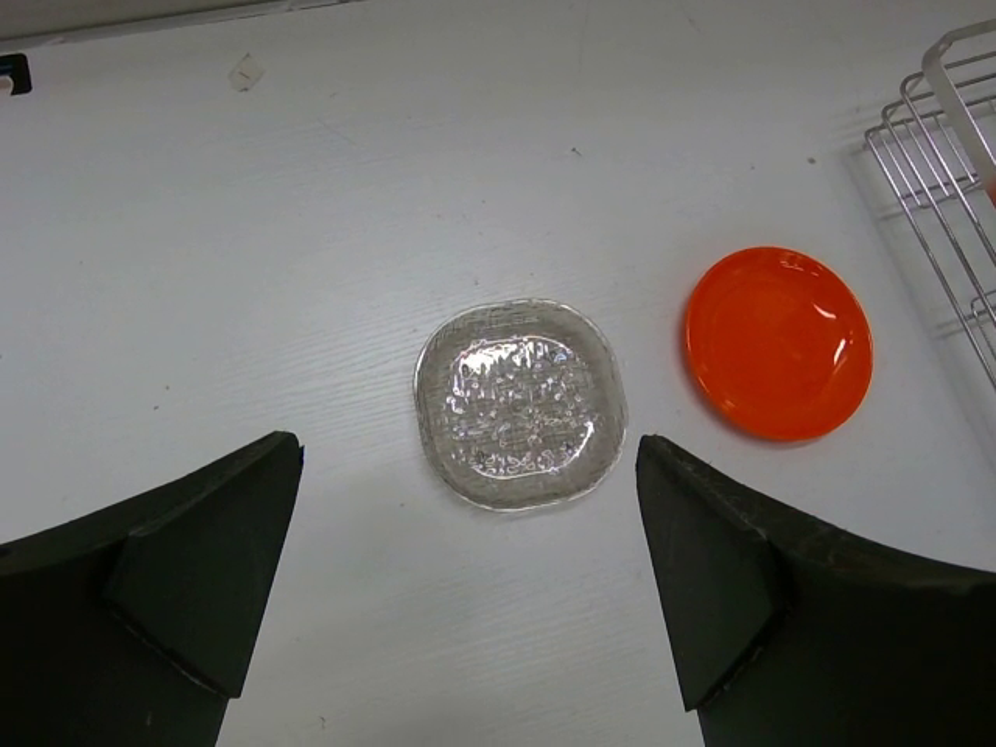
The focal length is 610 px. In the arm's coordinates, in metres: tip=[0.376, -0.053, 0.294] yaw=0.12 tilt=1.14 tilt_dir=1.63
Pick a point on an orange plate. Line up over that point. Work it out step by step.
Orange plate: at (775, 327)
Where the gripper would land: (426, 505)
Error right in the picture ≈ 0.264 m
Error up in the picture ≈ 0.137 m
Picture right, in the arm's axes = (cos(yaw), sin(yaw)) = (cos(0.12), sin(0.12)) = (0.993, 0.120)
Picture up, in the arm's axes = (-sin(yaw), cos(yaw)) = (-0.120, 0.993)
Move = error right × picture right + error up × picture up = 0.264 × (0.993, 0.120) + 0.137 × (-0.120, 0.993) = (0.246, 0.168) m
Target = tip + move = (0.376, -0.053) + (0.246, 0.168) = (0.622, 0.115) m
Length of the move = √(0.246² + 0.168²) = 0.298 m
Lined up already (within 0.02 m)? 0.298 ≥ 0.02, so no
